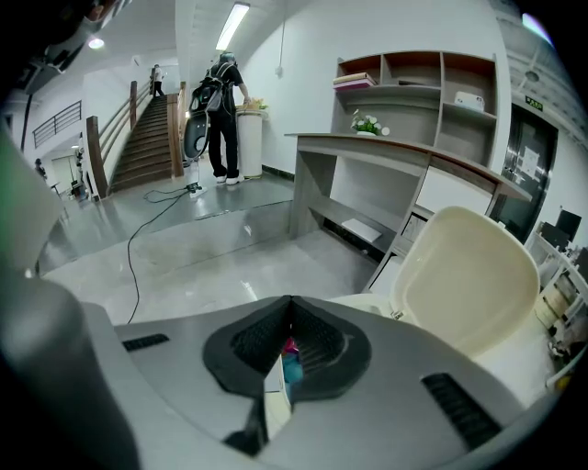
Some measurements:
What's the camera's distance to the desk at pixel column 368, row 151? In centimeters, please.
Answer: 41.0cm.
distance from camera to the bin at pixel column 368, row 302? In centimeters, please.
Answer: 25.0cm.
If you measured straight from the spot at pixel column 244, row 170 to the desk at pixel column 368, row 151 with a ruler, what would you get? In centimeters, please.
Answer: 151.5cm.
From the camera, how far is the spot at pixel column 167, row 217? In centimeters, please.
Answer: 71.0cm.
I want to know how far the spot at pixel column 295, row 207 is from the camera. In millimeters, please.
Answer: 921mm.
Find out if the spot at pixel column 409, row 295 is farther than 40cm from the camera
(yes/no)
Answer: No.
